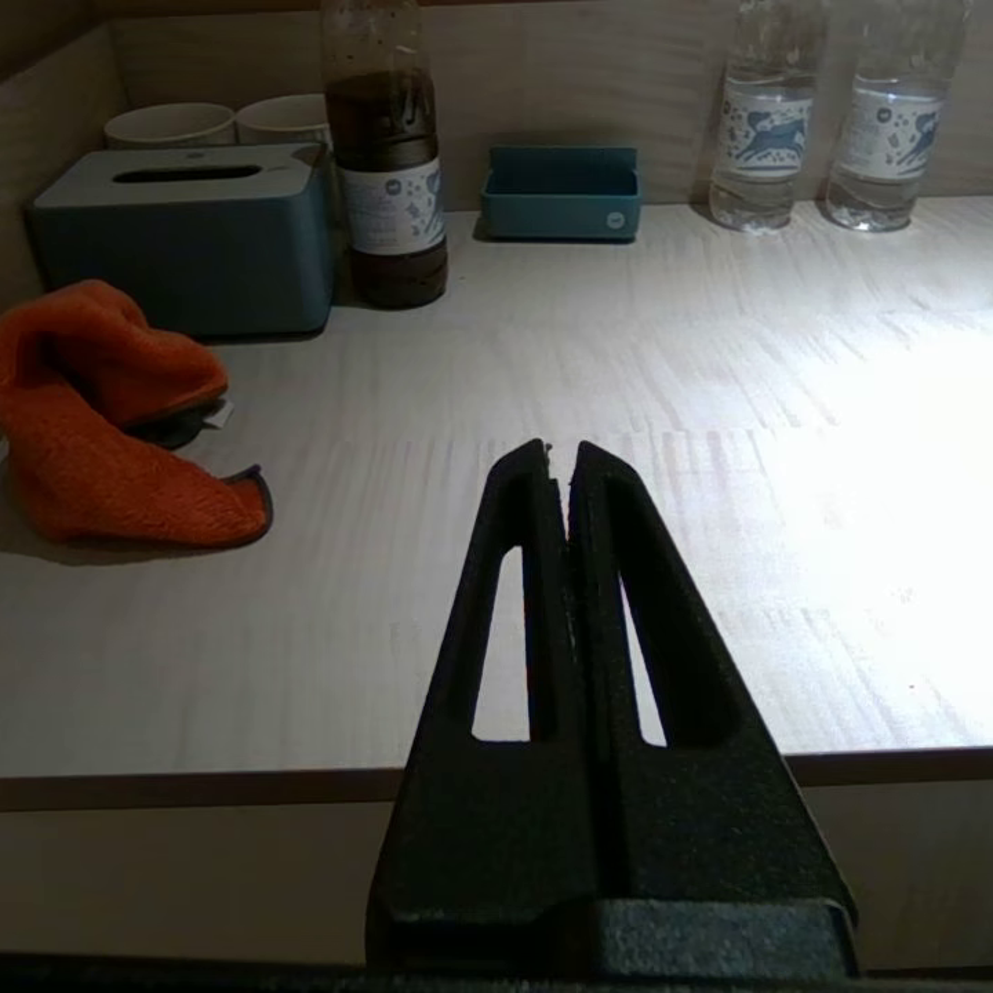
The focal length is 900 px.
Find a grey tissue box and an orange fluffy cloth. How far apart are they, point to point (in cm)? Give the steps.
Grey tissue box: at (185, 225), depth ≈ 50.6 cm
Orange fluffy cloth: at (87, 374), depth ≈ 42.7 cm
Difference across the image ≈ 9.9 cm
Depth difference = 50.6 - 42.7 = 7.9 cm
Straight-line distance = sqrt(difference across the image^2 + depth difference^2) = sqrt(9.9^2 + 7.9^2) = 12.7 cm
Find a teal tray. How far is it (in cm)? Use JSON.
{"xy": [560, 191], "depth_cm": 68.1}
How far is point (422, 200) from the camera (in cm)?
54.7
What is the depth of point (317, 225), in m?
0.535
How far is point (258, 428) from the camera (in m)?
0.482
